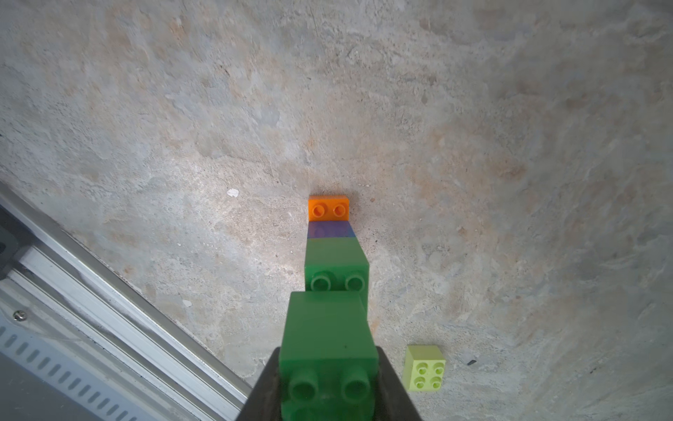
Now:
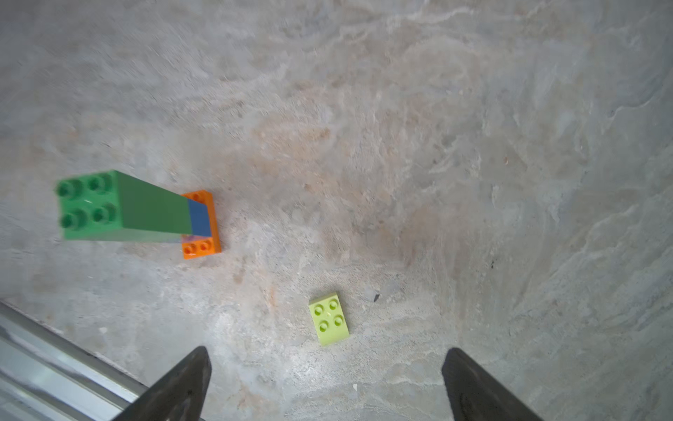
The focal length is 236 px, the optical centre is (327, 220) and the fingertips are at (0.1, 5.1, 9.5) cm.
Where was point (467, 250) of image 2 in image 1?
[580, 351]
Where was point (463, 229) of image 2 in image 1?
[591, 332]
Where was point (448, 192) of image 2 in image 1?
[604, 292]
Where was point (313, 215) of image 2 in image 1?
[452, 265]
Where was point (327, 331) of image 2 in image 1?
[422, 388]
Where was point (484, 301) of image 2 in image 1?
[562, 395]
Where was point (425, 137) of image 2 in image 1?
[626, 222]
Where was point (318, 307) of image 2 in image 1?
[422, 366]
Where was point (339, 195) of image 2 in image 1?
[491, 254]
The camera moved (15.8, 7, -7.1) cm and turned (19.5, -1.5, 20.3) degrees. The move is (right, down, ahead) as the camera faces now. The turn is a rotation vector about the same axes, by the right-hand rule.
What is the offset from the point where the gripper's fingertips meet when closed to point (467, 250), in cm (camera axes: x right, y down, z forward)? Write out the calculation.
Match in image 1: (580, 351)
Lens distortion: small
With the camera's turn undone = (580, 351) rotated by (-19.5, 1.5, -20.3) degrees = (706, 351)
Shift in x = 706 - 467 = 239 px
Pixels from centre = 706 - 327 = 379 px
Depth = (focal length × move right - pixels from centre × move ahead) / shift = (236 × 15.8 - 379 × (-7.1)) / 239 = (3728.8 - (-2690.9)) / 239 = 6419.7 / 239 = 26.9 cm
Right of the camera ≈ 16.0 cm
Down from the camera ≈ 3.2 cm
Offset = (right, down, depth) - fingertips = (16.0, 3.2, 26.9) - (0.1, 5.1, 9.5) = (15.9, -1.9, 17.4) cm
Between the fingers? no
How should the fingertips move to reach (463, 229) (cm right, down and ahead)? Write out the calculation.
Match in image 1: (591, 332)
Lens distortion: small
With the camera's turn undone = (591, 332) rotated by (-19.5, 1.5, -20.3) degrees = (697, 322)
Shift in x = 697 - 463 = 234 px
Pixels from centre = 697 - 327 = 370 px
Depth = (focal length × move right - pixels from centre × move ahead) / shift = (236 × 15.8 - 370 × (-7.1)) / 234 = (3728.8 - (-2627)) / 234 = 6355.8 / 234 = 27.2 cm
Right of the camera = (x - centre x) × depth / focal length = (463 - 327) × 27.2 / 236 = 15.7 cm
Down from the camera = (y - centre y) × depth / focal length = (229 - 220) × 27.2 / 236 = 1.0 cm
Offset = (right, down, depth) - fingertips = (15.7, 1.0, 27.2) - (0.1, 5.1, 9.5) = (15.6, -4.1, 17.7) cm
Between the fingers? no
